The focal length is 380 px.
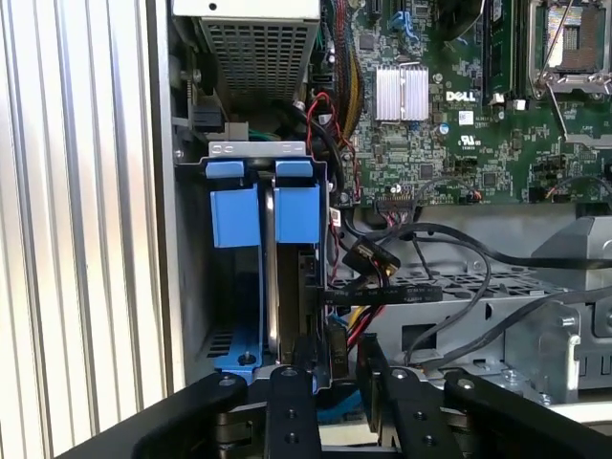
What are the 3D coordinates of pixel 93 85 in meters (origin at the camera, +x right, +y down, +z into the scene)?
(-0.171, -0.120, 0.301)

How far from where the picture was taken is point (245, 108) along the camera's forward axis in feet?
0.987

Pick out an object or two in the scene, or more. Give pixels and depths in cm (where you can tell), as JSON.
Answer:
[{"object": "grey perforated metal drive cage", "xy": [457, 337], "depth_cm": 25.2}, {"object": "disk", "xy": [292, 288], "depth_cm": 18.4}, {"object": "black cable connector", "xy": [368, 256]}]

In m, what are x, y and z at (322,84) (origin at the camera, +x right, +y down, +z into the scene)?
(0.014, -0.117, 0.296)

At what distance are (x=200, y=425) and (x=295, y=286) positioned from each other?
0.322 feet

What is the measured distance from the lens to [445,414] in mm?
97

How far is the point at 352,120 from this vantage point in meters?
0.256

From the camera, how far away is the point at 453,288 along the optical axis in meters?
0.287

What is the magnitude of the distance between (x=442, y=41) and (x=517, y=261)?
194mm

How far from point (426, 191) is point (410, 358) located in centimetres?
14.8

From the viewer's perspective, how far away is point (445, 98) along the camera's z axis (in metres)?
0.321

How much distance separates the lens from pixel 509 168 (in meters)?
0.335

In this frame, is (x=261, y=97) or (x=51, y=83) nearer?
(x=261, y=97)

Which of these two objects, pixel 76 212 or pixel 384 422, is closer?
pixel 384 422

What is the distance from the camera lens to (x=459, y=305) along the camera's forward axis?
0.828 ft

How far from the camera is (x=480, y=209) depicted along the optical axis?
34.7cm

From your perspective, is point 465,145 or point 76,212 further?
point 465,145

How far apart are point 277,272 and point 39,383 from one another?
0.842 feet
